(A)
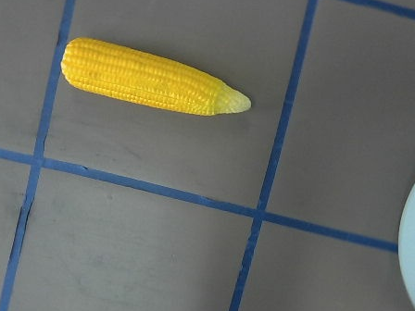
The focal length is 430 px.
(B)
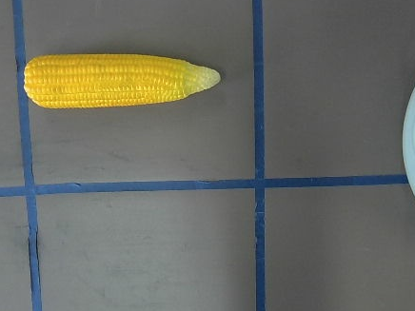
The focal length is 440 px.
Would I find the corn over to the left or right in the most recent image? Left
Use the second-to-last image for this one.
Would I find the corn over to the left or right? Left
